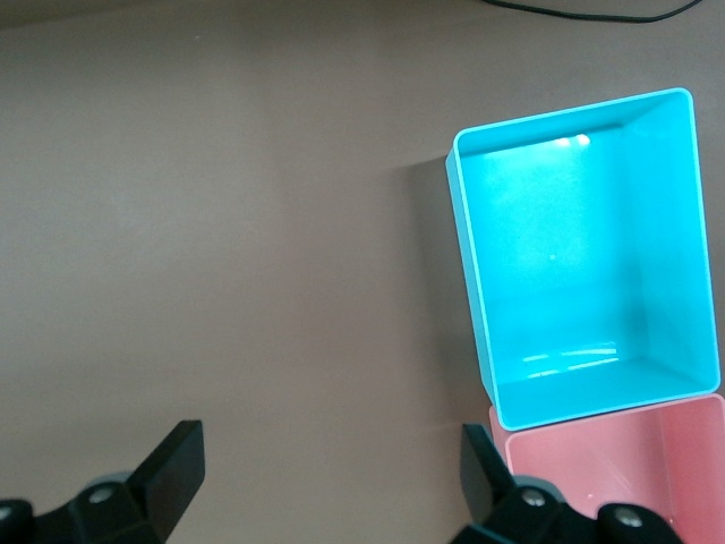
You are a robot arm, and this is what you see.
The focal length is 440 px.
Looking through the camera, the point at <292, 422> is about 57.2 centimeters away.
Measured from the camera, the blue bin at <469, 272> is 49.8 centimeters away.
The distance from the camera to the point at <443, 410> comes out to 57.2 centimeters.
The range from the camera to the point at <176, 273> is 55.0 centimeters.
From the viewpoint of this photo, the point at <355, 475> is 58.1 centimeters away.
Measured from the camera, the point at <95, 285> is 55.2 centimeters away.
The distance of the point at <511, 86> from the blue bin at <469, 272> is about 23.5 centimeters.
